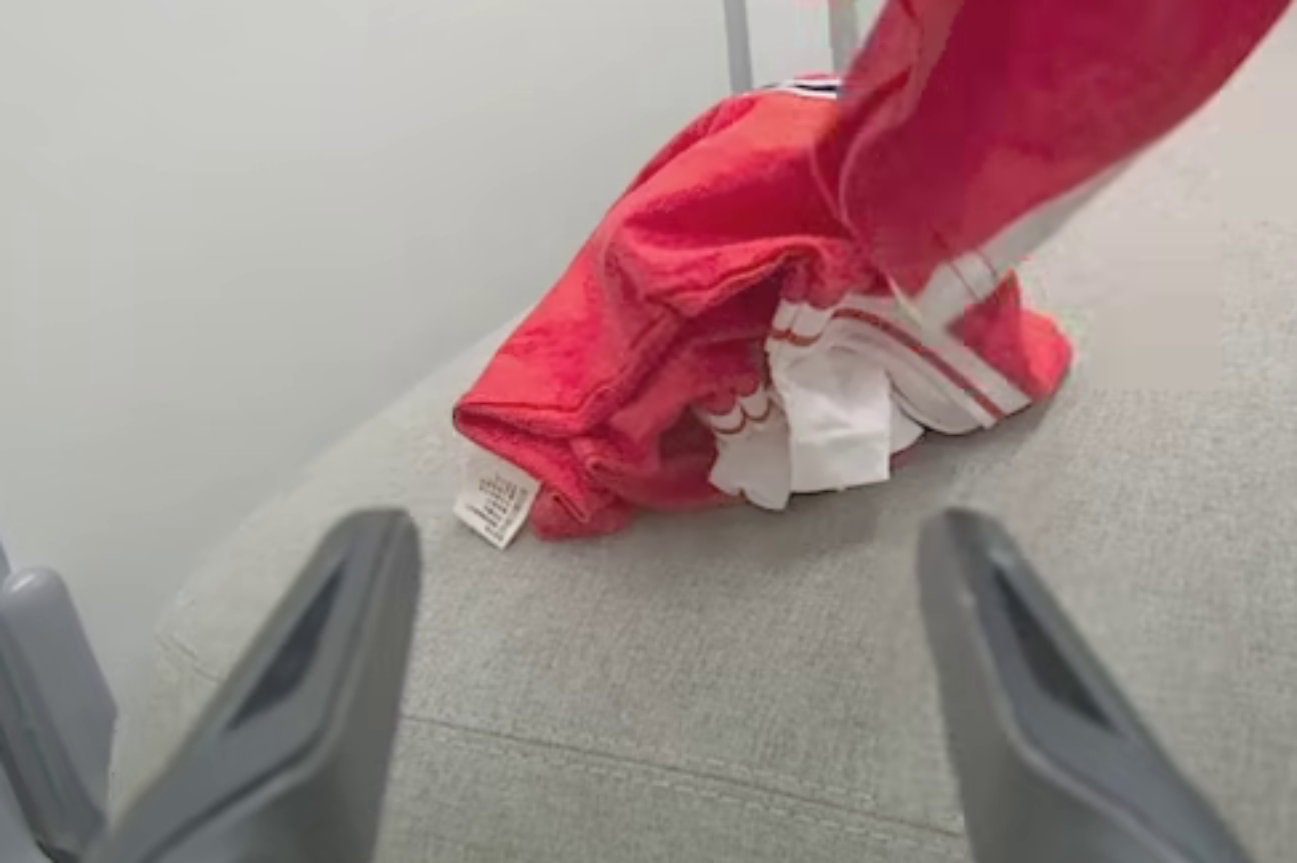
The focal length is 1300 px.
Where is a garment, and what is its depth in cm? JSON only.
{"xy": [715, 371], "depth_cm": 37.2}
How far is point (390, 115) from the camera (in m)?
0.94
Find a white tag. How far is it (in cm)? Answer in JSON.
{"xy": [502, 491], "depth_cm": 42.6}
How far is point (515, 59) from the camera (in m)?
1.09
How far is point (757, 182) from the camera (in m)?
0.36
